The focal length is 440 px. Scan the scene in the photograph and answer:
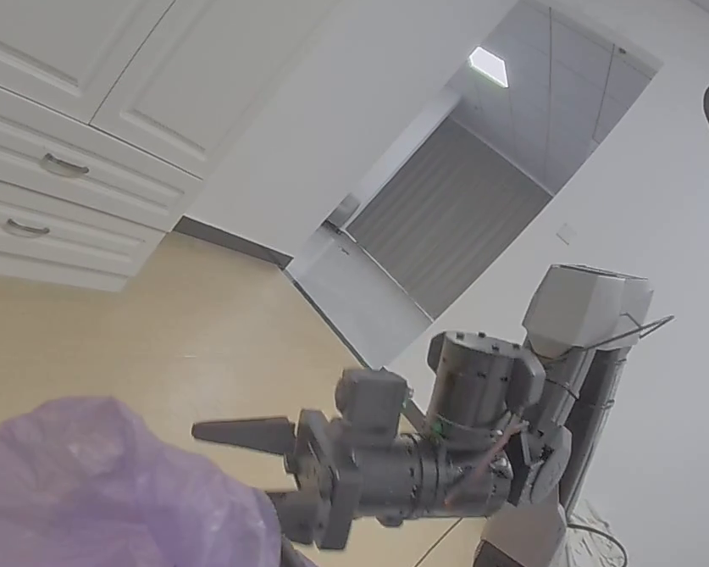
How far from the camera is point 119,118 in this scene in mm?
814

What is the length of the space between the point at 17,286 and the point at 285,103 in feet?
4.650

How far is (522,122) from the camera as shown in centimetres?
544.1

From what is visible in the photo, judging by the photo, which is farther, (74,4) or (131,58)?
(131,58)

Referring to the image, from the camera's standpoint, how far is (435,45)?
7.635ft

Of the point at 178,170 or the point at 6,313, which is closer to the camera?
the point at 6,313

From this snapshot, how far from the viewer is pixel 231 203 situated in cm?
212.4

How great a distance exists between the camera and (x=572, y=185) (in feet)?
7.434

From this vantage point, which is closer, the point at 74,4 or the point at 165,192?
the point at 74,4

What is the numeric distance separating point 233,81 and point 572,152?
5043 millimetres

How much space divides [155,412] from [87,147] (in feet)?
2.095

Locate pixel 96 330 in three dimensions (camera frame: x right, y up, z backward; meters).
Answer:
(-0.658, -0.118, -0.994)

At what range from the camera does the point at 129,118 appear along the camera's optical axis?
0.830 m

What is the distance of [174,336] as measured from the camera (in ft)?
4.174

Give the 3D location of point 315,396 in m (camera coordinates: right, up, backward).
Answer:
(-0.149, -0.457, -1.758)

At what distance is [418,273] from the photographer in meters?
6.214

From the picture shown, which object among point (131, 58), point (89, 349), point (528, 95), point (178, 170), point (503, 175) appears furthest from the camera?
point (503, 175)

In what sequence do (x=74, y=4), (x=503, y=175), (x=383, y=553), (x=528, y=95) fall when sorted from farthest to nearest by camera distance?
1. (x=503, y=175)
2. (x=528, y=95)
3. (x=383, y=553)
4. (x=74, y=4)

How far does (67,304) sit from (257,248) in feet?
5.314

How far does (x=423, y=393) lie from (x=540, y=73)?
3.497m

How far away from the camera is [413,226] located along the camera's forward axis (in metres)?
6.350

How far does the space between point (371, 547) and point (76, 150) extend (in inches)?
52.10

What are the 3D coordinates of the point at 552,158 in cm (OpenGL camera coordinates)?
(258.3, 158.4, -555.3)
